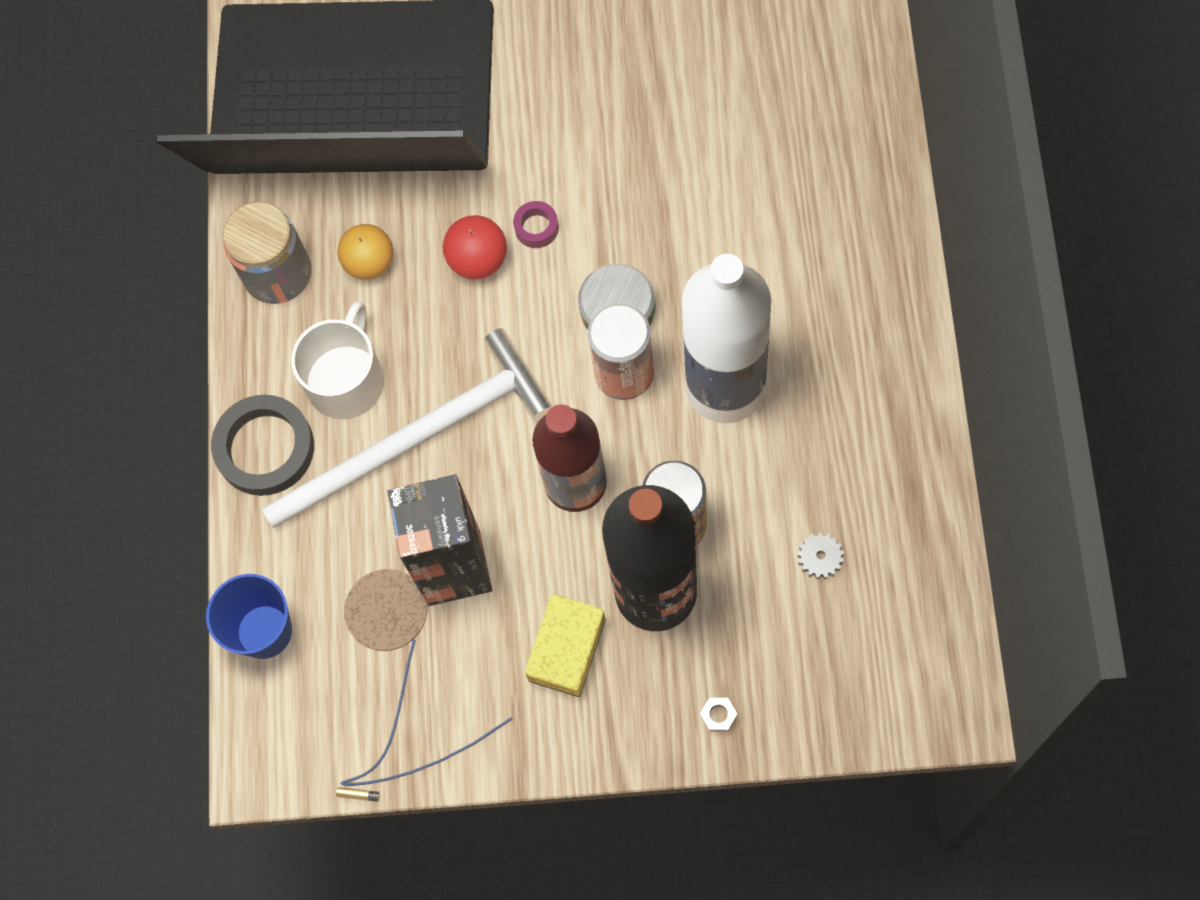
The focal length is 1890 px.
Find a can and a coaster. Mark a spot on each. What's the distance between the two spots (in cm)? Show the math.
Can: at (621, 351), depth: about 196.7 cm
Coaster: at (385, 610), depth: about 201.3 cm
Offset in the image plane: about 37.2 cm
Depth offset = 201.3 - 196.7 = 4.6 cm
Total distance = sqrt(offset in the image plane^2 + depth offset^2) = sqrt(37.2^2 + 4.6^2) = 37.5 cm
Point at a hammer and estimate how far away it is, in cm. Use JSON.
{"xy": [422, 429], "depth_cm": 205.6}
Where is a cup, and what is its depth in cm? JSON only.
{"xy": [250, 616], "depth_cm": 202.0}
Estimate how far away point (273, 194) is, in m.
2.188
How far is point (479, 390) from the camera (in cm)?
206.6
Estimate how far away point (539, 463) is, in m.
1.932
